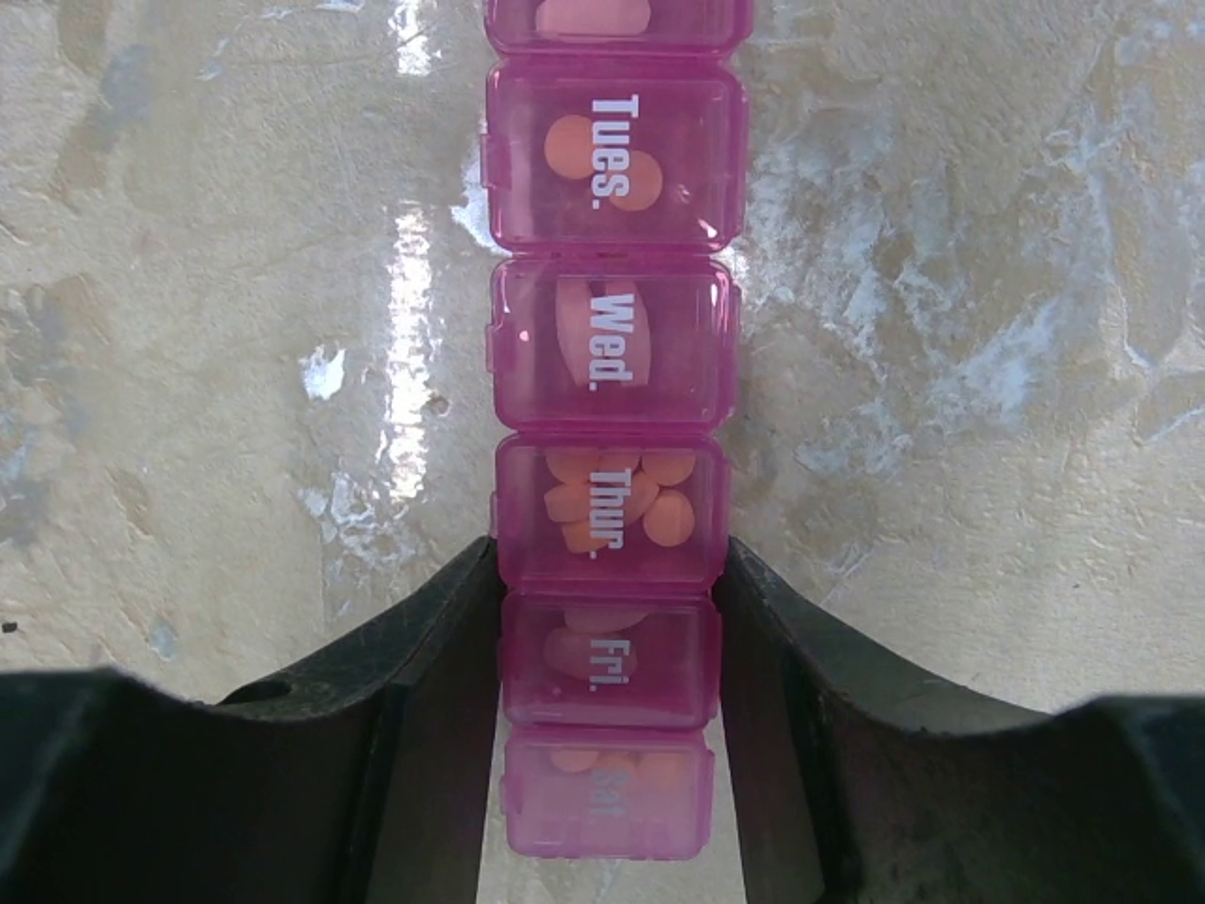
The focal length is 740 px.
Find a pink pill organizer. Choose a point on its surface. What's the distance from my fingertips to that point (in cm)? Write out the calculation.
Where the fingertips would meet: pixel (610, 552), depth ≈ 14.9 cm
Pink pill organizer: pixel (588, 791), depth ≈ 13.9 cm
Ahead = object depth − fingertip depth = 13.9 − 14.9 = -1.0 cm
Right of the fingertips ≈ -0.4 cm
Down from the fingertips ≈ 4.4 cm
Distance = √(ahead² + right² + down²) = √((-1.0)² + (-0.4)² + 4.4²) = 4.5 cm
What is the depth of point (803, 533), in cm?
15.1
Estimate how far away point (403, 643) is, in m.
0.09
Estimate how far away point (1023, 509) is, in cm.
14.9
